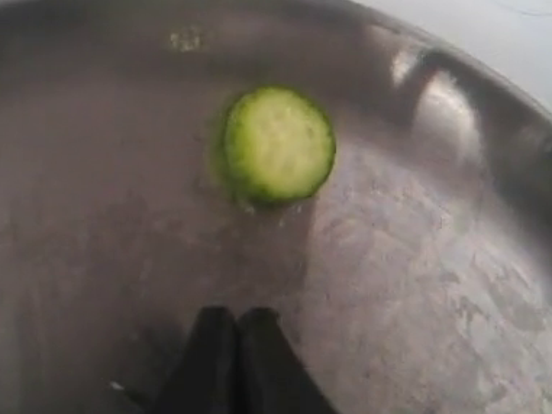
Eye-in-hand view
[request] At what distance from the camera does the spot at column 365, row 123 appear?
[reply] The spot at column 365, row 123 sits about 16.4 centimetres away.
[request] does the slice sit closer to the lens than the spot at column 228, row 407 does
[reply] no
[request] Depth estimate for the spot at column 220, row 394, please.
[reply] Close to 8.9 centimetres.
